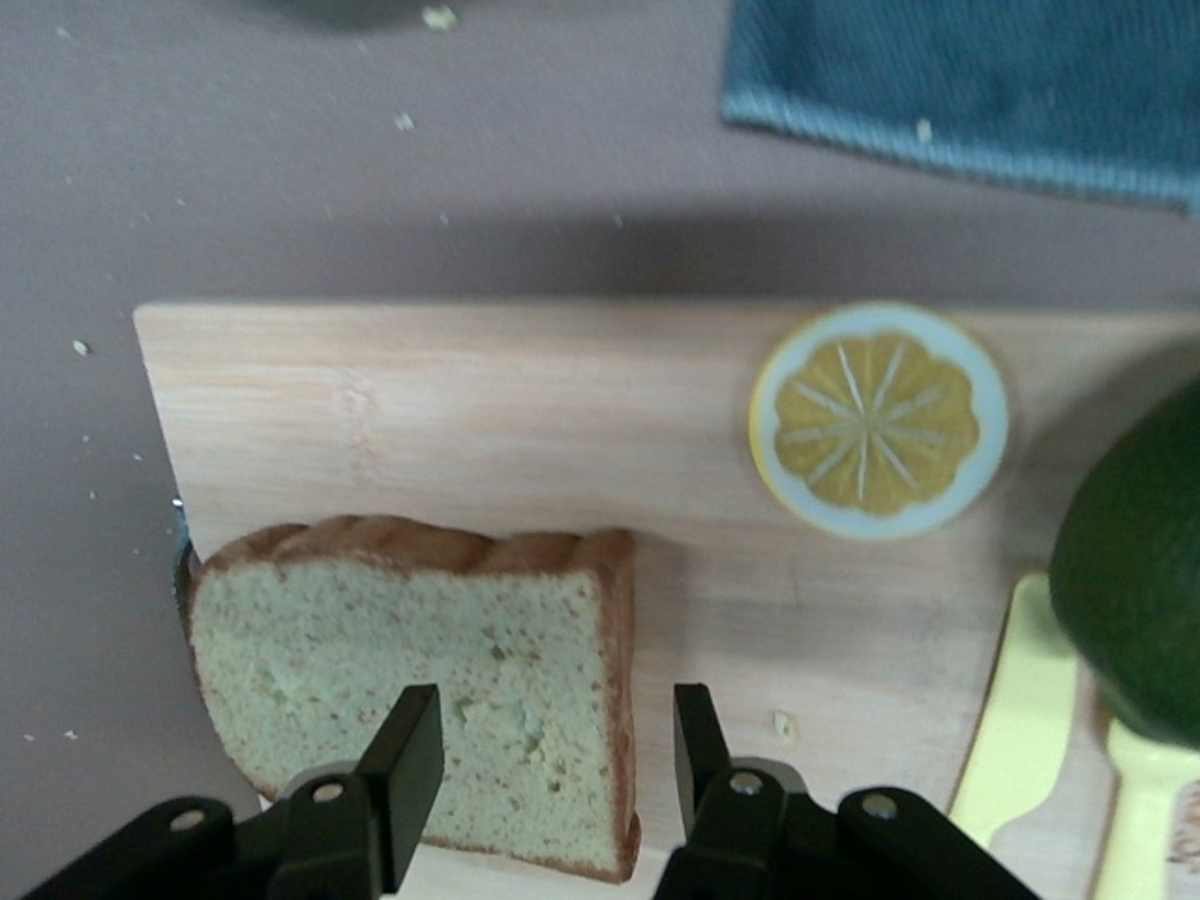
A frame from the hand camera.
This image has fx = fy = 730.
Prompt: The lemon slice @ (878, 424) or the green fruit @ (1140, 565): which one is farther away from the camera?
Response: the lemon slice

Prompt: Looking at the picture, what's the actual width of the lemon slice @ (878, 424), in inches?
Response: around 2.3 in

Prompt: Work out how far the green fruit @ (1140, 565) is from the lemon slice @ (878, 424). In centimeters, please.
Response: around 5.9 cm

